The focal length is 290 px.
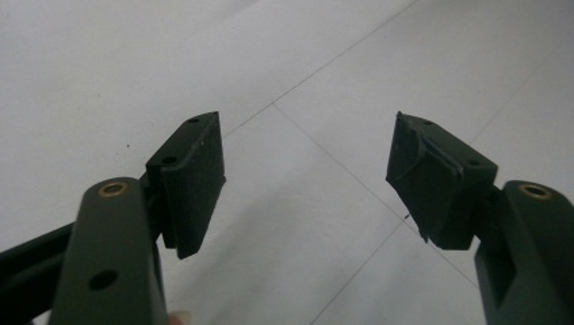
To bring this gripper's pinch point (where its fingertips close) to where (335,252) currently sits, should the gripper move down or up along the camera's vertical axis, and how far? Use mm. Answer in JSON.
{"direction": "down", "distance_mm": 45}

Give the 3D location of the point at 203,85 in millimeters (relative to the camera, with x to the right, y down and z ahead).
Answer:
(-50, -46, 174)

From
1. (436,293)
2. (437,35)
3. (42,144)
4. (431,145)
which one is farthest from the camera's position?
(437,35)

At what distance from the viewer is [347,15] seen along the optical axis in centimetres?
20.7

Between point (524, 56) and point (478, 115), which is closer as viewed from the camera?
point (478, 115)

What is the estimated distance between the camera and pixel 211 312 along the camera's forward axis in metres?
0.12

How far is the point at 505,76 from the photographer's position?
181 millimetres

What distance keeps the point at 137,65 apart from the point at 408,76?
0.547ft

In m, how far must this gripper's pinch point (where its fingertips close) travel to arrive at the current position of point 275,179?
0.04

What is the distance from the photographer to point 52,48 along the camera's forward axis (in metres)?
0.18

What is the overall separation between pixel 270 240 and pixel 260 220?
0.01 m

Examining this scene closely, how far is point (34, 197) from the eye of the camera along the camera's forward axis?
0.454ft

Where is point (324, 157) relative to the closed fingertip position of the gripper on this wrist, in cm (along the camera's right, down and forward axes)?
(1.5, 0.2, 4.6)

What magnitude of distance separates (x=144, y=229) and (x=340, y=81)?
0.484 feet

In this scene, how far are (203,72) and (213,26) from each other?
4.3 centimetres

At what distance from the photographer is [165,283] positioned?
4.84 inches

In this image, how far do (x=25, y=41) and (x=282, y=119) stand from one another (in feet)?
0.57

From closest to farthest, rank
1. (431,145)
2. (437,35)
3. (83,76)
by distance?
1. (431,145)
2. (83,76)
3. (437,35)

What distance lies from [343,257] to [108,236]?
9.7 centimetres

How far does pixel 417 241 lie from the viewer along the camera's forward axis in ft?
0.44

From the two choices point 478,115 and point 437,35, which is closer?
point 478,115

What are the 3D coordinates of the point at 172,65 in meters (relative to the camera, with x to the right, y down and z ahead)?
(-0.071, -0.060, 0.181)

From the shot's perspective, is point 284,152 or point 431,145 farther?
point 284,152

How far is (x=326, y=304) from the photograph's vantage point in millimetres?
121

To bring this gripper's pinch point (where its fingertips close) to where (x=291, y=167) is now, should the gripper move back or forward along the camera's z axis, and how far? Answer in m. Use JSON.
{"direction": "forward", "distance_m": 0.043}

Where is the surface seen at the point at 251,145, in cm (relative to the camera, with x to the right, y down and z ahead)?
(-1.9, -0.9, 15.6)

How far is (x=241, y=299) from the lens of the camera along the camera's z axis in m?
0.12
